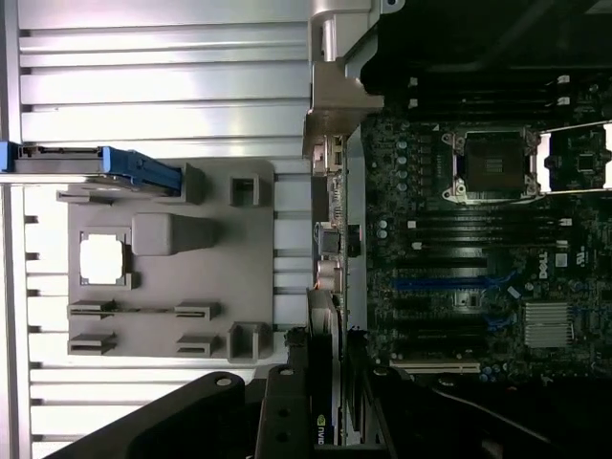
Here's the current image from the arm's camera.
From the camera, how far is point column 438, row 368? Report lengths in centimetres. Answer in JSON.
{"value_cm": 36.5}
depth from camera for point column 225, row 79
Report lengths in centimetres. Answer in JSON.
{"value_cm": 39.6}
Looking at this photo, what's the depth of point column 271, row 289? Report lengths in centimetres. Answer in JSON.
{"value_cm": 39.4}
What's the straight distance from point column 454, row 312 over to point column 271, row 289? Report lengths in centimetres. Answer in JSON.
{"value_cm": 18.7}
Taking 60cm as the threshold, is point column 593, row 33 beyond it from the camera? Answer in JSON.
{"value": false}
